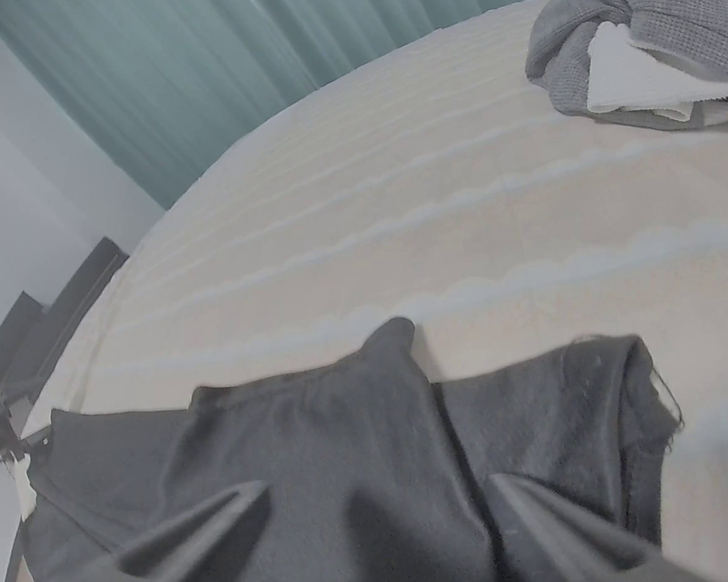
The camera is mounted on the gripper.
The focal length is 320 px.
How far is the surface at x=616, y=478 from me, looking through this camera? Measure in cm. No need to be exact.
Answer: 6 cm.
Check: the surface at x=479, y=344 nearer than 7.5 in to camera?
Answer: Yes.
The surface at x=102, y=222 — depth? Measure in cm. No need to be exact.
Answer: 184 cm.
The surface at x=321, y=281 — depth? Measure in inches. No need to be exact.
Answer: 8 in.
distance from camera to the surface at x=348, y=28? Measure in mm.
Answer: 1102 mm.
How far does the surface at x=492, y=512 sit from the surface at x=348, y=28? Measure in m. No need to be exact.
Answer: 1.52 m.
